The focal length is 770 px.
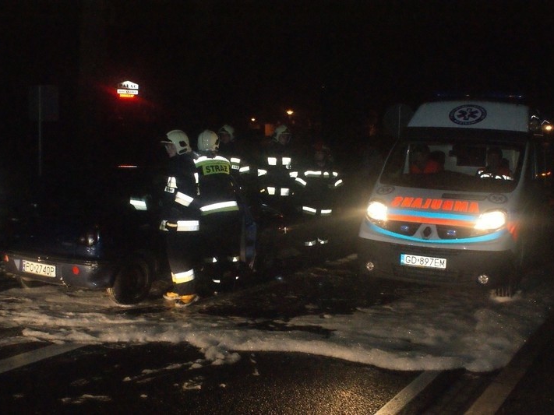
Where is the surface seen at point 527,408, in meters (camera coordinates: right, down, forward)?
(1.79, 1.43, 5.44)

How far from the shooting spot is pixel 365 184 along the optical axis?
1367cm

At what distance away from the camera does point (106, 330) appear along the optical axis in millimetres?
7149

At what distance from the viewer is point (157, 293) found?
896cm

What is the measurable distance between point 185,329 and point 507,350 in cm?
295

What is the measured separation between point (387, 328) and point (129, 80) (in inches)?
1056

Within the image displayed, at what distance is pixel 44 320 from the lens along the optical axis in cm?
750

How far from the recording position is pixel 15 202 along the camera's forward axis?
13.4 meters

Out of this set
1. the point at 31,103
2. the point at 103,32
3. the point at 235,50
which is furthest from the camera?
the point at 235,50

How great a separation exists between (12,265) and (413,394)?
4.64m

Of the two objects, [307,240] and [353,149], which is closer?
[307,240]

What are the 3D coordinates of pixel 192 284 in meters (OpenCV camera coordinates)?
(-0.92, 0.84, 8.30)

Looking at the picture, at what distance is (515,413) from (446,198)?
3.64 meters

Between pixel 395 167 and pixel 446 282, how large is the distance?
1851 millimetres

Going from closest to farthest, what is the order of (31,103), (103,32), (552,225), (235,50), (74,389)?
(74,389)
(552,225)
(31,103)
(103,32)
(235,50)

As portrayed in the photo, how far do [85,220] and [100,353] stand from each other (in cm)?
183

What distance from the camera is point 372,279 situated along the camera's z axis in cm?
1005

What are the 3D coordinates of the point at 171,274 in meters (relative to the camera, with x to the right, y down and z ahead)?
(-1.15, 0.73, 8.34)

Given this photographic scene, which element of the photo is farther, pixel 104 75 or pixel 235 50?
pixel 235 50

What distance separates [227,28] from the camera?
32.3 meters

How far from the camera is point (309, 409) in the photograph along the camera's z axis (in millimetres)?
5334

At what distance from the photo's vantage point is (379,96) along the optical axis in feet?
93.6

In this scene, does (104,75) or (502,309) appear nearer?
(502,309)
